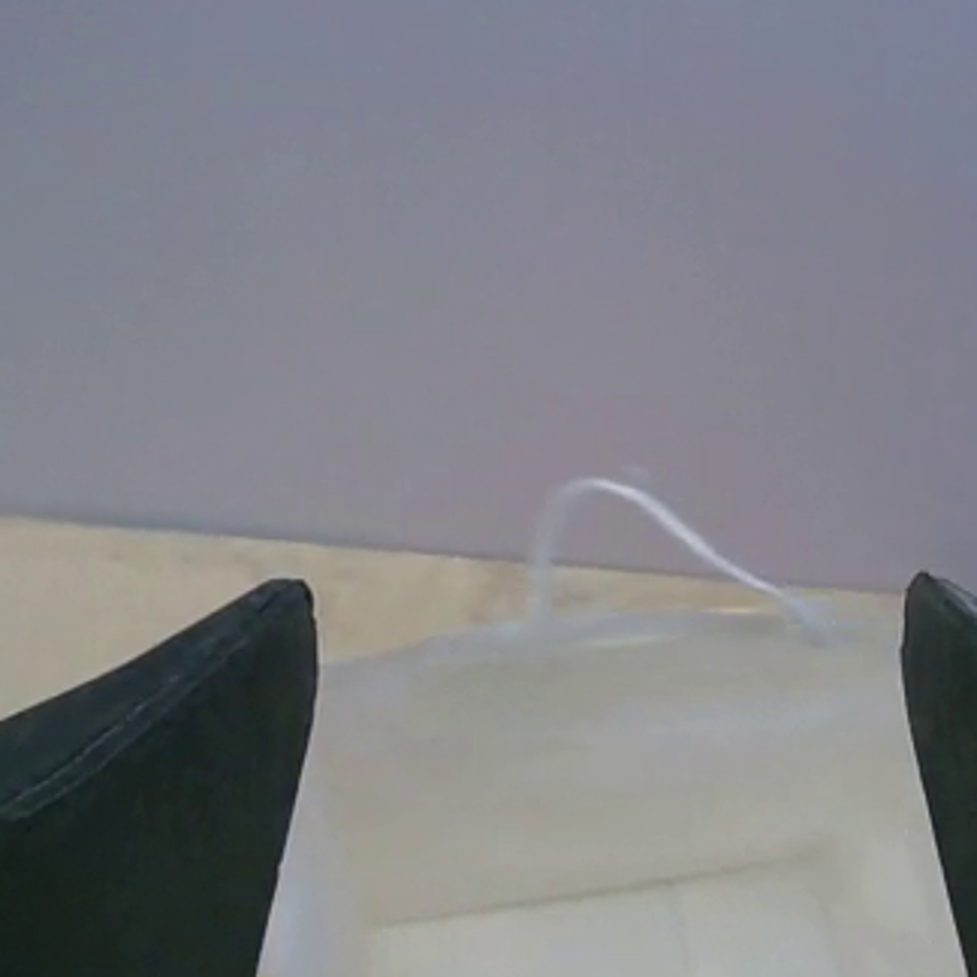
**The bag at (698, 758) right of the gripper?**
yes

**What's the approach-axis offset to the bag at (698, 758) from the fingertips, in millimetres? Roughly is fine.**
88 mm from the fingertips.

